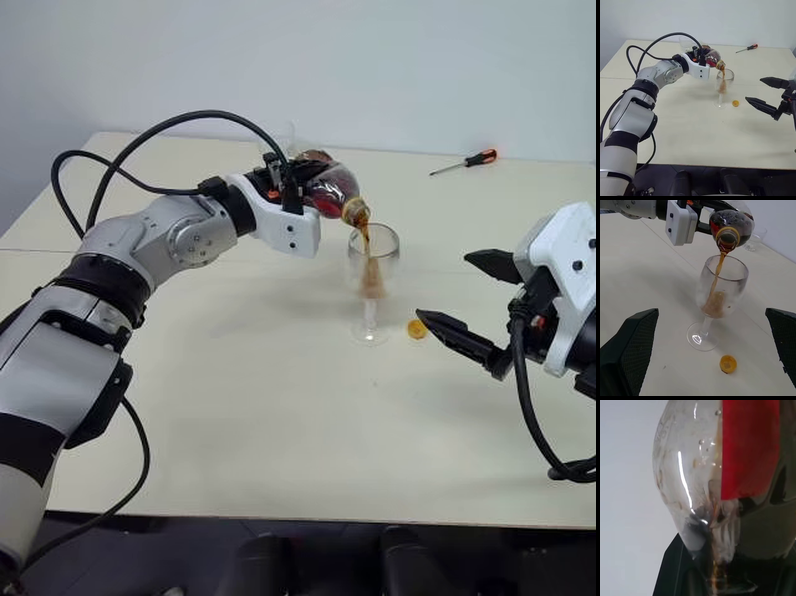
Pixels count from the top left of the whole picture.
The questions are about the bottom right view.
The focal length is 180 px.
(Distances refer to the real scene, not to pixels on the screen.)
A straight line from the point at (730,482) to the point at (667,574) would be four centimetres long.
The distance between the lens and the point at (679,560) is seven centimetres.
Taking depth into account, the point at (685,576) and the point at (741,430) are five centimetres apart.
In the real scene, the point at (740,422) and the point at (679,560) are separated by five centimetres, point to point.
